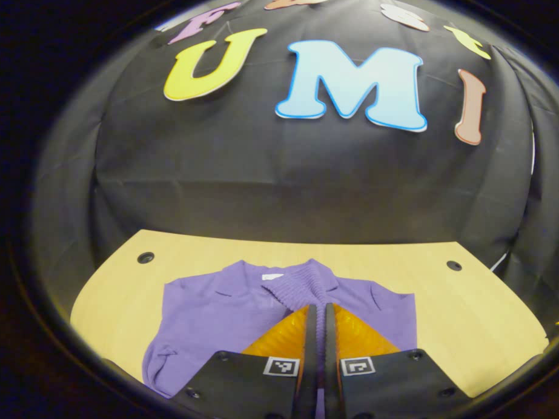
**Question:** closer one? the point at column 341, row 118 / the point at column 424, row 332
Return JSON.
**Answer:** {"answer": "point at column 424, row 332"}

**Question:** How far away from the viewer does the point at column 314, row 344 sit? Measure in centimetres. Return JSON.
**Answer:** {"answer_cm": 7.4}

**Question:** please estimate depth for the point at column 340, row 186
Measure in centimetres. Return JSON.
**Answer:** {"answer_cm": 46.4}

